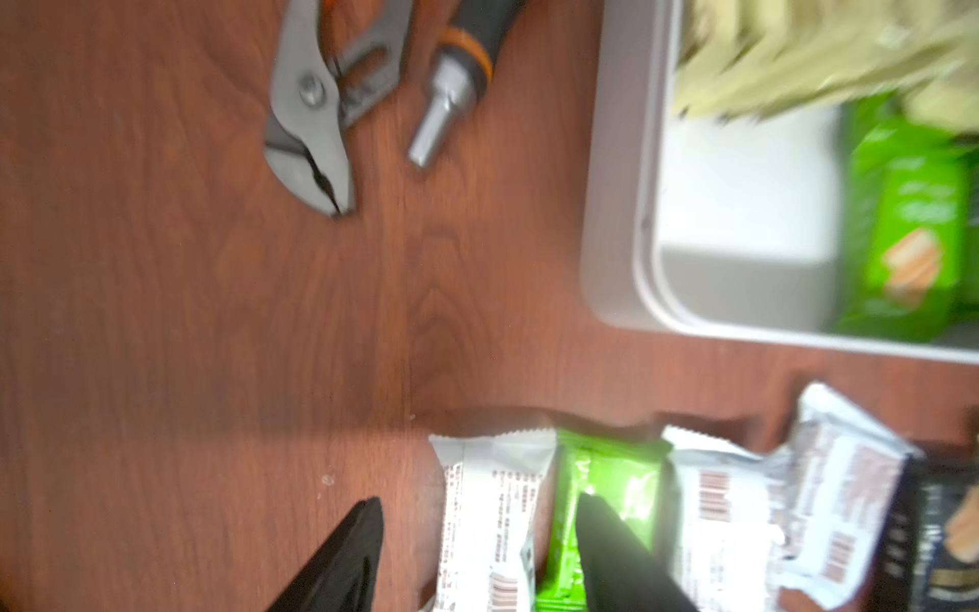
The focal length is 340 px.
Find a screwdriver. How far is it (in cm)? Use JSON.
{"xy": [481, 24], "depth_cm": 12.8}
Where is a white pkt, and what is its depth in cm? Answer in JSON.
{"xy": [494, 468], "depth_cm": 14.1}
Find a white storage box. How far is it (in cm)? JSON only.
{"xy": [715, 205], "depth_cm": 15.7}
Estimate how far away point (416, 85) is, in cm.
14.9
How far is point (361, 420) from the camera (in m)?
0.152
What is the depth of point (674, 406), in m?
0.160
